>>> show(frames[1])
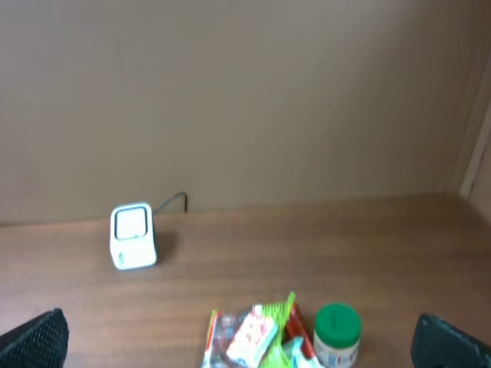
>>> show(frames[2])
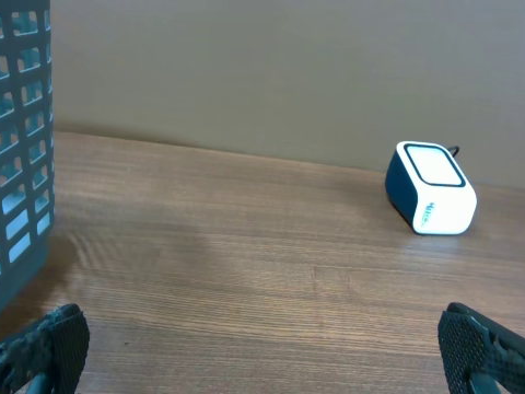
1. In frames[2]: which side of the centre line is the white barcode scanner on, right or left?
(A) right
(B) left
A
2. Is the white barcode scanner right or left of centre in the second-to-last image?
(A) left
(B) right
A
